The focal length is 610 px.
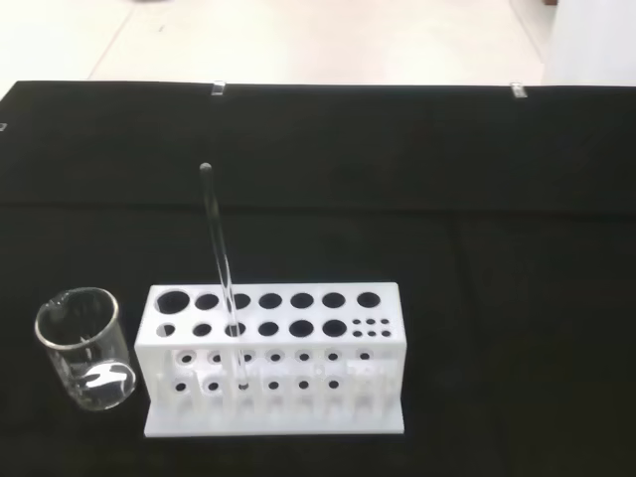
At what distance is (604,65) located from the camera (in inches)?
54.46

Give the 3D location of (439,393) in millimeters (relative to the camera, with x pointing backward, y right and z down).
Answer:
(-579, 112, 146)

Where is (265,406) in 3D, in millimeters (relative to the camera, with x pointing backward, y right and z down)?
(-552, -50, 152)

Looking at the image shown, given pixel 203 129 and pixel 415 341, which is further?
pixel 203 129

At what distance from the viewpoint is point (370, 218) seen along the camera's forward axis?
0.775 meters

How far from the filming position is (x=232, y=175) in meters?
0.844

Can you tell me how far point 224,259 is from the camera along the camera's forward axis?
47.6cm

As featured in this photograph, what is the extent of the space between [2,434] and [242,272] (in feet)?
0.927

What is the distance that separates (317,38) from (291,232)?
1.737m

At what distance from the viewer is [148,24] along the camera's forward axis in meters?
2.376

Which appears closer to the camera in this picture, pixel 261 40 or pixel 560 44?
pixel 560 44

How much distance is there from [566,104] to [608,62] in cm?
47.3

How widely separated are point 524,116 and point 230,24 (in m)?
1.713

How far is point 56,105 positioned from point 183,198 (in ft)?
1.130

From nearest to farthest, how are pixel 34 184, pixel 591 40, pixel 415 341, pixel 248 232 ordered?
1. pixel 415 341
2. pixel 248 232
3. pixel 34 184
4. pixel 591 40

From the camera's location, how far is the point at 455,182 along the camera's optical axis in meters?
0.835

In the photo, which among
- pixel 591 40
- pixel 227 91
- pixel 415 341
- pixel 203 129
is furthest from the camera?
pixel 591 40

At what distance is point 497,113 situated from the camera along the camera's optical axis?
97.4 cm

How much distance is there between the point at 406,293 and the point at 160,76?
1.638 metres

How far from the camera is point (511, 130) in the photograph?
93.5 centimetres

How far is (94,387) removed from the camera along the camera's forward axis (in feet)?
1.772

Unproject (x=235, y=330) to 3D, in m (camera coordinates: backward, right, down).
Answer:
(-0.519, -0.074, 0.078)

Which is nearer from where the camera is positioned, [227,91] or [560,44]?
[227,91]
